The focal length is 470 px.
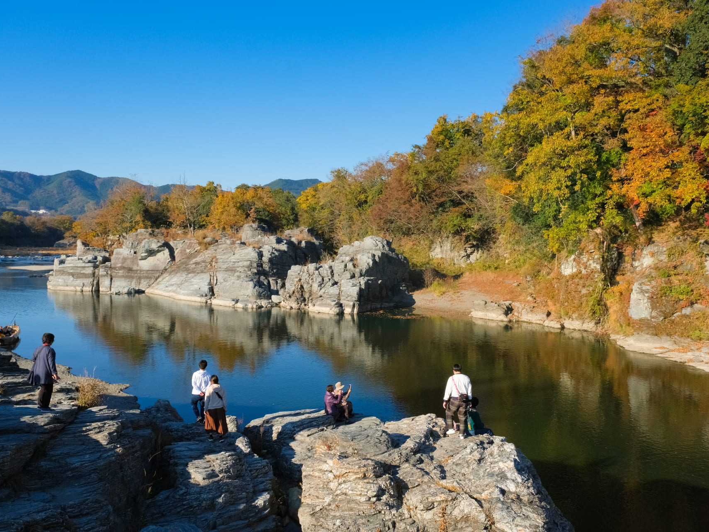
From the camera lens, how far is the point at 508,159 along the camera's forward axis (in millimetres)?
34209

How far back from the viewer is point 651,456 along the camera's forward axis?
13083 millimetres

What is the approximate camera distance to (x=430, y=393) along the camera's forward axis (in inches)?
711

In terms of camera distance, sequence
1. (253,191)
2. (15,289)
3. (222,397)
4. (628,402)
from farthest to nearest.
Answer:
(253,191) > (15,289) > (628,402) > (222,397)

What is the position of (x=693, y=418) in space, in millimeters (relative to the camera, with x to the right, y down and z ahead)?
(11570, 5209, 15770)

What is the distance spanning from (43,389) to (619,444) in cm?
1515

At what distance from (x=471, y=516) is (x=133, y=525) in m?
5.80

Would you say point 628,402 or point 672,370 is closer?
point 628,402

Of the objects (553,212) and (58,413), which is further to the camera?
(553,212)

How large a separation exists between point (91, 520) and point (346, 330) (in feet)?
78.9

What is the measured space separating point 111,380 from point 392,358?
41.2ft

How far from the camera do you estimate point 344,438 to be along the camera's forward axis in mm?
10785

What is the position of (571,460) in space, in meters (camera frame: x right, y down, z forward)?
(5.98, 5.36, 12.82)

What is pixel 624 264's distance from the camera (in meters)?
29.5

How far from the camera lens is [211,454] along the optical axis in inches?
391

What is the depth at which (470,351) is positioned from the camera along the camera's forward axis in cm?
2480

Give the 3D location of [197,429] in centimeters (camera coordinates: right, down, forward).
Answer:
(-383, 402, 1170)

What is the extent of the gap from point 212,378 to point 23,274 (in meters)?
61.5

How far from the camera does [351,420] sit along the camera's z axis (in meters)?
13.3

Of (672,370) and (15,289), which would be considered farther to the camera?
(15,289)

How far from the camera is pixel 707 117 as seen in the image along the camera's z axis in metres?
23.4

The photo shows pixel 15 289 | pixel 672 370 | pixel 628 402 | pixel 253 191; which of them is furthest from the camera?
pixel 253 191

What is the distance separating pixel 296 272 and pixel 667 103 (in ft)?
92.9
